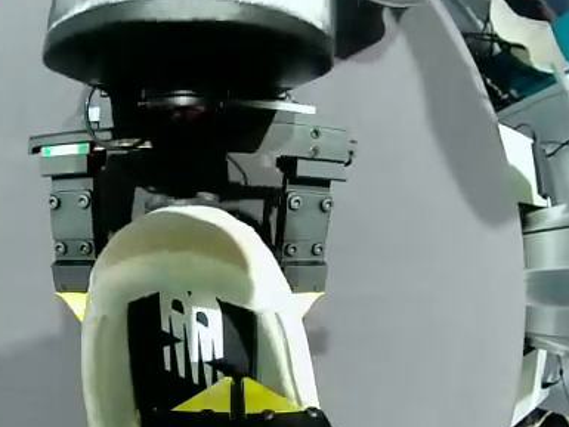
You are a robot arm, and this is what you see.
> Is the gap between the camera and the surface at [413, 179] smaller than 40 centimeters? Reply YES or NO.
YES.
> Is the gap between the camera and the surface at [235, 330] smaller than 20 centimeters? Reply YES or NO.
YES.
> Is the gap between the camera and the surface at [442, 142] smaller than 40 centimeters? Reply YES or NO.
YES.
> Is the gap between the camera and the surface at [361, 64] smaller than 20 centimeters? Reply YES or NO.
NO.
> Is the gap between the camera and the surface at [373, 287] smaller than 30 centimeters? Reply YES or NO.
YES.
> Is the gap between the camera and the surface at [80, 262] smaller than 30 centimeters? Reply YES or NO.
YES.
